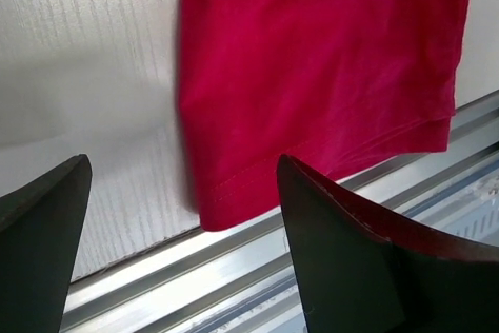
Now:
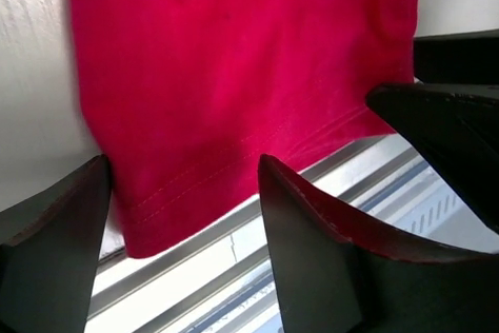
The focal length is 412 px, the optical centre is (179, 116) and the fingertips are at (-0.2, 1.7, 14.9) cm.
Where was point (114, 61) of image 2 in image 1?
[209, 74]
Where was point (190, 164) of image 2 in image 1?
[258, 161]
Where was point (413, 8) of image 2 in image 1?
[457, 45]
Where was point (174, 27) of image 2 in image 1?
[256, 51]
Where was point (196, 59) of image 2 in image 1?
[271, 76]
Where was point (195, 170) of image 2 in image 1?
[262, 164]
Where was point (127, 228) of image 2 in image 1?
[205, 205]
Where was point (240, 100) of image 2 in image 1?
[303, 112]
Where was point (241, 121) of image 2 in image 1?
[301, 128]
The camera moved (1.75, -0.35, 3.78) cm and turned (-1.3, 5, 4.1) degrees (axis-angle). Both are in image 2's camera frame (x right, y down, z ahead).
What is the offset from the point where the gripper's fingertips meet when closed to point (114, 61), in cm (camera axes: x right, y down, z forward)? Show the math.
In image 1: (209, 74)
Lens distortion: small
Without the rotation = (209, 74) rotated by (1.3, -5, -4.1) degrees = (170, 64)
Parallax in x = 170 − 114 = 56 px
Pixels from centre = 170 − 179 = -9 px
Depth = (focal length × move right − pixels from centre × move ahead) ÷ parallax = (412 × 1.75 − (-9) × 3.78) ÷ 56 = (721 − (-34.02)) ÷ 56 = 755.02 ÷ 56 = 13.5 cm
Right of the camera = (x − centre x) × depth ÷ focal length = (114 − 179) × 13.5 ÷ 412 = -2.1 cm
Down from the camera = (y − centre y) × depth ÷ focal length = (61 − 116) × 13.5 ÷ 412 = -1.8 cm
From the fingertips = (right, down, depth) − fingertips = (-2.1, -1.8, 13.5) − (-0.2, 1.7, 14.9) = (-1.9, -3.5, -1.4) cm
If I closed now, would that point be between the fingertips? no
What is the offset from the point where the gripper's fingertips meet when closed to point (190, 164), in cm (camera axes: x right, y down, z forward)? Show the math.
In image 1: (258, 161)
Lens distortion: small
Without the rotation = (258, 161) rotated by (1.3, -5, -4.1) degrees = (224, 147)
Parallax in x = 224 − 190 = 34 px
Pixels from centre = 224 − 179 = 45 px
Depth = (focal length × move right − pixels from centre × move ahead) ÷ parallax = (412 × 1.75 − 45 × 3.78) ÷ 34 = (721 − 170.1) ÷ 34 = 550.9 ÷ 34 = 16.2 cm
Right of the camera = (x − centre x) × depth ÷ focal length = (190 − 179) × 16.2 ÷ 412 = 0.4 cm
Down from the camera = (y − centre y) × depth ÷ focal length = (164 − 116) × 16.2 ÷ 412 = 1.9 cm
From the fingertips = (right, down, depth) − fingertips = (0.4, 1.9, 16.2) − (-0.2, 1.7, 14.9) = (0.6, 0.2, 1.3) cm
If I closed now, would that point be between the fingertips? maybe
